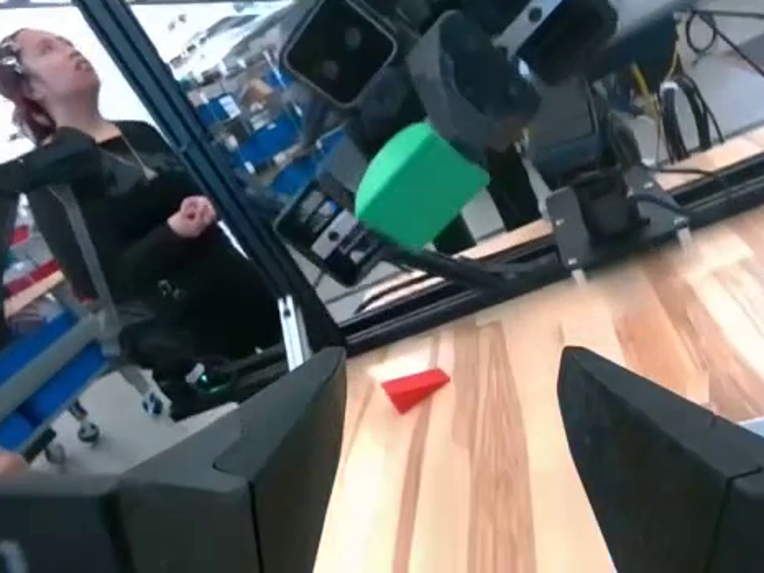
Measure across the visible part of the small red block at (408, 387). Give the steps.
Physical span ≈ 5.5 cm
Edges: (391, 399), (436, 368)
Span in pixels = √((436 − 391)² + (399 − 368)²) = 55 px
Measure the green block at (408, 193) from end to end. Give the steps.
Physical span ≈ 4.0 cm
Edges: (375, 230), (451, 146)
Span in pixels = √((451 − 375)² + (230 − 146)²) = 113 px
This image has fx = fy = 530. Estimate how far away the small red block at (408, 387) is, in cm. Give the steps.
Depth = focal length × physical span / span in pixels = 530 × 5.5 / 55 = 53.0 cm
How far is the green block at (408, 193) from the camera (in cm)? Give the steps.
Depth = focal length × physical span / span in pixels = 530 × 4.0 / 113 = 18.8 cm
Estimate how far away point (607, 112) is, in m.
0.492
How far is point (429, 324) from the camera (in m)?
0.627
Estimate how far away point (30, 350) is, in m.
2.565
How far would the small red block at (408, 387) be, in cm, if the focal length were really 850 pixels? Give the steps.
Depth = focal length × physical span / span in pixels = 850 × 5.5 / 55 = 85.0 cm
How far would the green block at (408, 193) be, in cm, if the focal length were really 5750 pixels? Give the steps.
Depth = focal length × physical span / span in pixels = 5750 × 4.0 / 113 = 203.5 cm
